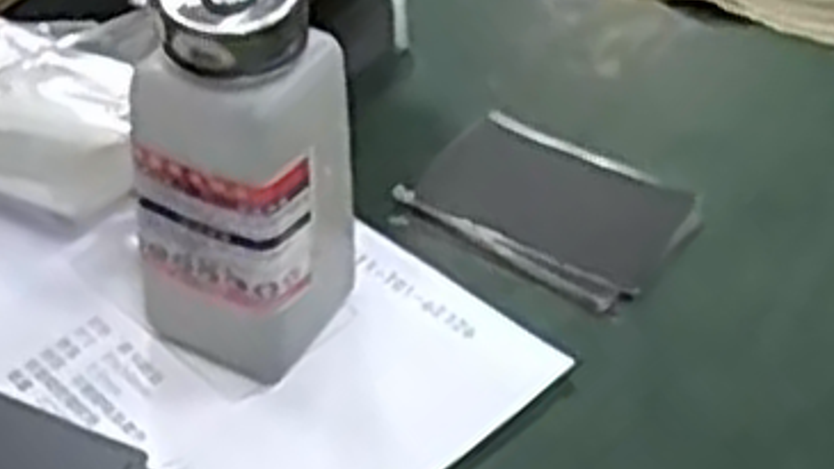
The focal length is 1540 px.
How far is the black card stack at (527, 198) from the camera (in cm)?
53.6
